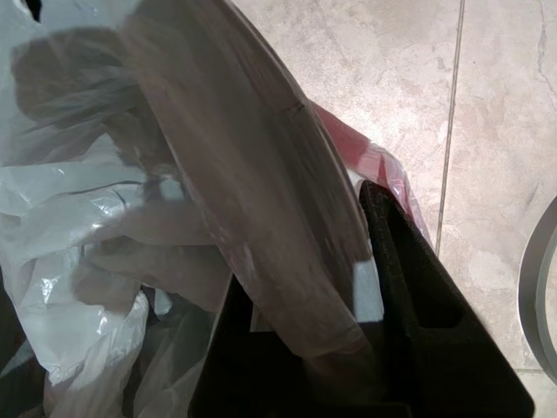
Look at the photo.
The distance from the camera to point x=383, y=82 is thirty centimetres.
As the crow flies, point x=506, y=57 to point x=460, y=265 is fifteen centimetres.
Point x=462, y=188 has a depth from the camera of thirty centimetres.
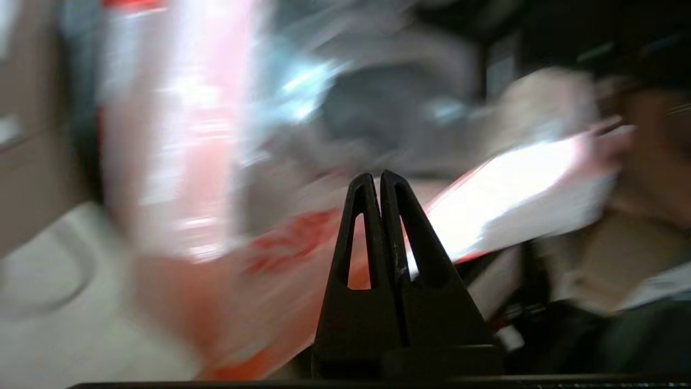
The distance from the camera to point x=138, y=333 is forty-five centimetres.
As the crow flies, point x=62, y=47 to point x=26, y=122 is eight centimetres.
Point x=62, y=47 has a depth from the camera of thirty-two centimetres.
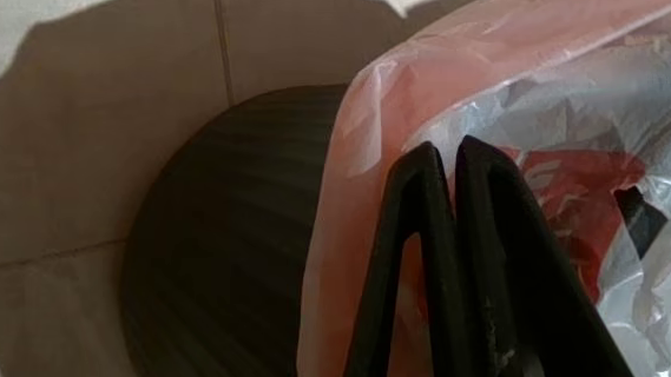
The distance from the camera to point x=197, y=119 is thirty-eight centimetres.
As the crow flies, point x=19, y=304 to point x=63, y=190 is six centimetres.
Point x=63, y=190 has a depth from the camera of thirty-seven centimetres.
